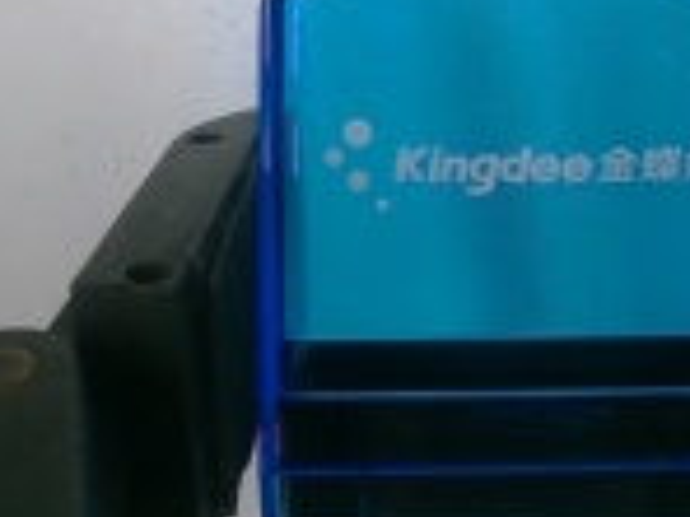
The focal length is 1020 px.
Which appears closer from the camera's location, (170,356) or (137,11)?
(170,356)

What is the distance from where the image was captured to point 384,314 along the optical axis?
8.6 cm

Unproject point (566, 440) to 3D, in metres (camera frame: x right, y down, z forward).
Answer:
(0.019, 0.015, 0.085)

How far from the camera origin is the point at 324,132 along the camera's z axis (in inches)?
3.32

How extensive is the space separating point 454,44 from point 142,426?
1.50 inches

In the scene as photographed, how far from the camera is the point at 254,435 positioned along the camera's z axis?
0.296 feet

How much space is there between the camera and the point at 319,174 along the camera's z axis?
0.085 m

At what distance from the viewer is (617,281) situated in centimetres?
8.4

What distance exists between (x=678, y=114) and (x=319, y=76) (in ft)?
0.098

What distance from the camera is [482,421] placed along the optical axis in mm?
85

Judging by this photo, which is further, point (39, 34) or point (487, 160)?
point (39, 34)

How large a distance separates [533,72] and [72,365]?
0.042m

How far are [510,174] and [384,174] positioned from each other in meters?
0.010

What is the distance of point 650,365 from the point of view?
85 mm

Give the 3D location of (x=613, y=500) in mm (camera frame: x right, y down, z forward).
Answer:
(23, 20, 85)

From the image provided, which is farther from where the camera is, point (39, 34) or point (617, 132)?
point (39, 34)

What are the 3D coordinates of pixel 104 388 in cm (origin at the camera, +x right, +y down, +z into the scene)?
(-1.7, 0.9, 7.6)

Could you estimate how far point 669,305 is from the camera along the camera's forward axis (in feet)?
0.276

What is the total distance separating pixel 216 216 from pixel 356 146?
0.013 meters

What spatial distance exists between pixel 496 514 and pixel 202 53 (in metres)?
0.104

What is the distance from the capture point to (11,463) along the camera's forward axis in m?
0.064
